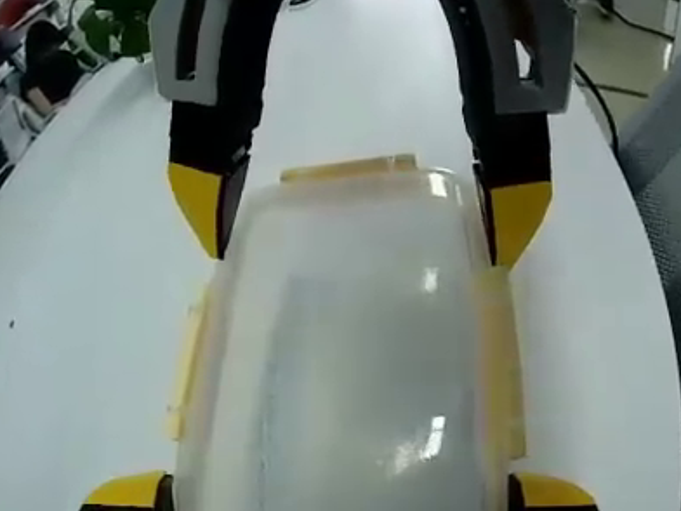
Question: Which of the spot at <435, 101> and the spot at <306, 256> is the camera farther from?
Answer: That's the spot at <435, 101>.

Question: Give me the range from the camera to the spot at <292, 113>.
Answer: Roughly 33.9cm from the viewpoint.

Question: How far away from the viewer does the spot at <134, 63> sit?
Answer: About 79.3cm.

